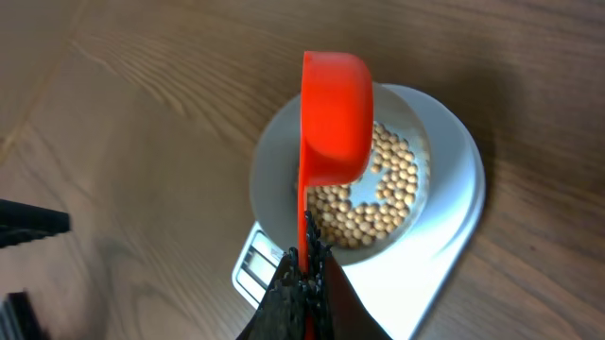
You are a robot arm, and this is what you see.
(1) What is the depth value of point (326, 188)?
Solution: 22.4 centimetres
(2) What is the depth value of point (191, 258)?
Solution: 33.8 centimetres
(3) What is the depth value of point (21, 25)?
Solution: 62.4 centimetres
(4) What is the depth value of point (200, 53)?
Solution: 42.6 centimetres
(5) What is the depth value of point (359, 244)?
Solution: 20.7 centimetres
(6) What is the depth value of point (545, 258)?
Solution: 19.2 centimetres
